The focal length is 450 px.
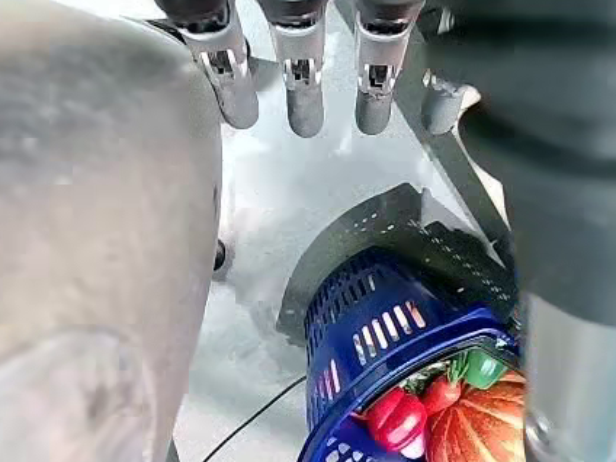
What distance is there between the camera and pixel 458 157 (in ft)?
2.309

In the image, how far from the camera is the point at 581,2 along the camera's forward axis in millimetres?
39

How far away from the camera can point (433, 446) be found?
609 millimetres

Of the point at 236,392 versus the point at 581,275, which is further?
the point at 236,392

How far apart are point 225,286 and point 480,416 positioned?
430mm

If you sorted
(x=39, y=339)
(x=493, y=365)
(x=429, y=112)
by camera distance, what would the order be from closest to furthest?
(x=39, y=339)
(x=429, y=112)
(x=493, y=365)

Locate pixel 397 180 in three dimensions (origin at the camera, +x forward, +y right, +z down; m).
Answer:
(0.710, 0.141, -0.079)

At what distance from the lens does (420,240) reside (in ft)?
2.450

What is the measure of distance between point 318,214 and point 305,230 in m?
0.034

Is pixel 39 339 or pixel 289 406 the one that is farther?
pixel 289 406

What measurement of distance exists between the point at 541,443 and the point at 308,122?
0.180 metres

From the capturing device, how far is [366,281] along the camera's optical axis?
58.9 centimetres

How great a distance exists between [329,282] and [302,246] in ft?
0.304

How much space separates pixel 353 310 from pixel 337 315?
0.030m

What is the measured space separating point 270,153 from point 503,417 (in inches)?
19.01

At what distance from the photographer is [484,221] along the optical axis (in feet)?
2.401

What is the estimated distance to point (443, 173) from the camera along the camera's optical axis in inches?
28.19

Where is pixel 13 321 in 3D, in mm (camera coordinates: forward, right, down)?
(108, -66, 21)

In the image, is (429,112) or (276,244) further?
(276,244)

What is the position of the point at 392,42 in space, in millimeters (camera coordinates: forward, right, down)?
(146, 27, -61)

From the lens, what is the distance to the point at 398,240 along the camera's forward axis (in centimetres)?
74.4

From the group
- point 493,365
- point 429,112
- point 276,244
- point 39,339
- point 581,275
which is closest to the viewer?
point 581,275

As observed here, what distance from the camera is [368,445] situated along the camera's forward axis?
2.032ft
